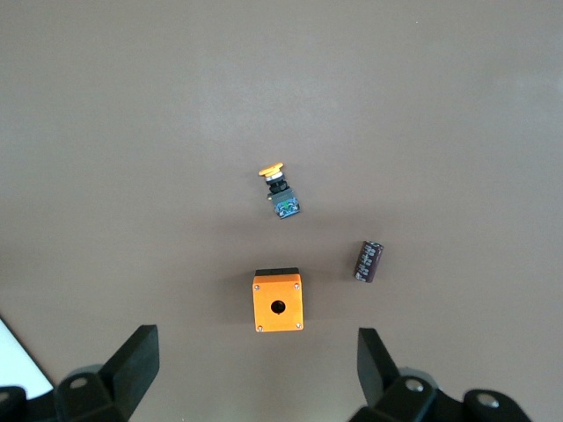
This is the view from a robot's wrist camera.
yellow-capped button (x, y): (x=279, y=191)
